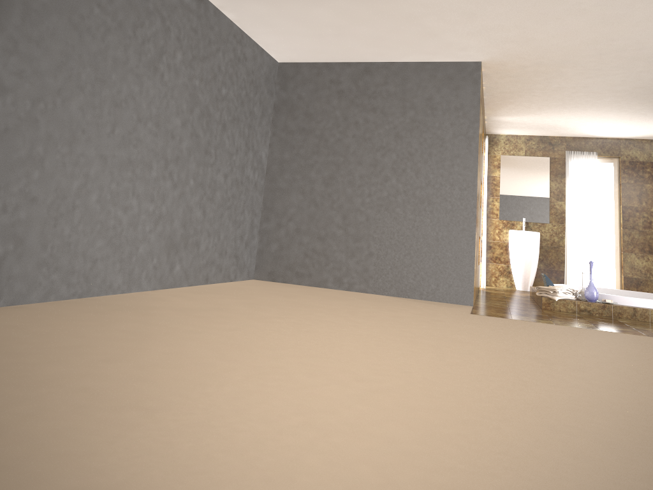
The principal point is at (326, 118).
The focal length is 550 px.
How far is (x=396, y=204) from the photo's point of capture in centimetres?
579

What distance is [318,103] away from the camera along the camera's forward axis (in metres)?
6.30

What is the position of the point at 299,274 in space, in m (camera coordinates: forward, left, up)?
(5.91, 0.29, -1.68)

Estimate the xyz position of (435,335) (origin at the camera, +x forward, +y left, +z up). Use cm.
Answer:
(337, -67, -133)

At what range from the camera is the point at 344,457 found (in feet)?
4.42

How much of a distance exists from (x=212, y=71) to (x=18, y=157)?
2228 mm

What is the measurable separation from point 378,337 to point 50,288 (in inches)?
76.8

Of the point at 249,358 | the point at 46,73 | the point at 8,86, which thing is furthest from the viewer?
the point at 46,73

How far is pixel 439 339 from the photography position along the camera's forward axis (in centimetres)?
324

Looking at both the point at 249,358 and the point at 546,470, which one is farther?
the point at 249,358

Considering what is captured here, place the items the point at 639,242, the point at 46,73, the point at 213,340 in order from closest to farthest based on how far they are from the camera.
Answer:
the point at 213,340 < the point at 46,73 < the point at 639,242

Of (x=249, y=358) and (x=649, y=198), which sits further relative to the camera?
(x=649, y=198)

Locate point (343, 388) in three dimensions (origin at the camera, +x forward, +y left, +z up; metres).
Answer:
(1.97, -0.06, -0.97)

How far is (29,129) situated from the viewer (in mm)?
3092

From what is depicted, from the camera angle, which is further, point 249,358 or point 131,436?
point 249,358

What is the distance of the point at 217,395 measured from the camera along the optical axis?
5.75 ft

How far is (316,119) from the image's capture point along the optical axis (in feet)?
20.6

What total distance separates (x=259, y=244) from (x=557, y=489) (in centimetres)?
503

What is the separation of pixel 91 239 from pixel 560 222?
746 cm

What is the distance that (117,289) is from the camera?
151 inches

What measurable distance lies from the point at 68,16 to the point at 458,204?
3.98 meters

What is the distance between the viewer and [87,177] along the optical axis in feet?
11.6

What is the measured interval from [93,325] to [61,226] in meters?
0.87
